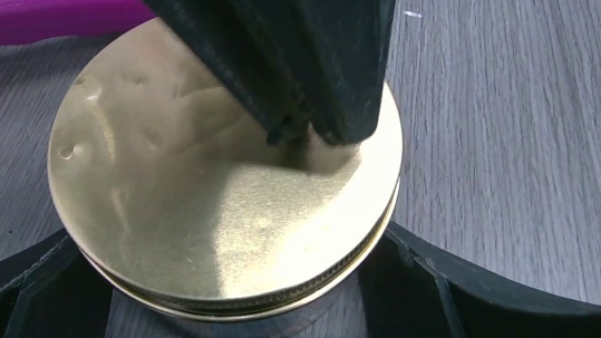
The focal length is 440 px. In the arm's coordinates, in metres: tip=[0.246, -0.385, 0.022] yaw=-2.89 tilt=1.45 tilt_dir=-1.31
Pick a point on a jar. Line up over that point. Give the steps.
Jar: pixel (228, 324)
Where the gripper would land: (239, 218)
Error right in the picture ~ 0.003 m
Error up in the picture ~ -0.043 m
Picture right, in the arm's axes = (cos(yaw), sin(yaw)) = (cos(-2.89), sin(-2.89)) = (-0.969, -0.249)
Picture up, in the arm's axes = (-sin(yaw), cos(yaw)) = (0.249, -0.969)
Move = error right * picture right + error up * picture up = 0.003 * (-0.969, -0.249) + (-0.043) * (0.249, -0.969) = (-0.014, 0.041) m
Target = tip + move = (0.246, -0.385) + (-0.014, 0.041) = (0.232, -0.344) m
Distance to move = sqrt((-0.014)**2 + 0.041**2) = 0.043 m
Already lined up (within 0.02 m)? 0.043 >= 0.02, so no
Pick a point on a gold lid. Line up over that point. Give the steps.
Gold lid: pixel (216, 185)
Where the gripper would land: (239, 218)
Error right in the picture ~ 0.003 m
Error up in the picture ~ -0.019 m (measured parallel to the ground, though from here the point appears above the landing spot)
Picture right, in the arm's axes = (cos(yaw), sin(yaw)) = (cos(-2.89), sin(-2.89)) = (-0.969, -0.249)
Picture up, in the arm's axes = (-sin(yaw), cos(yaw)) = (0.249, -0.969)
Move = error right * picture right + error up * picture up = 0.003 * (-0.969, -0.249) + (-0.019) * (0.249, -0.969) = (-0.008, 0.018) m
Target = tip + move = (0.246, -0.385) + (-0.008, 0.018) = (0.238, -0.367) m
Distance to move = sqrt((-0.008)**2 + 0.018**2) = 0.01970 m
Already lined up (within 0.02 m)? 0.01970 < 0.02, so yes
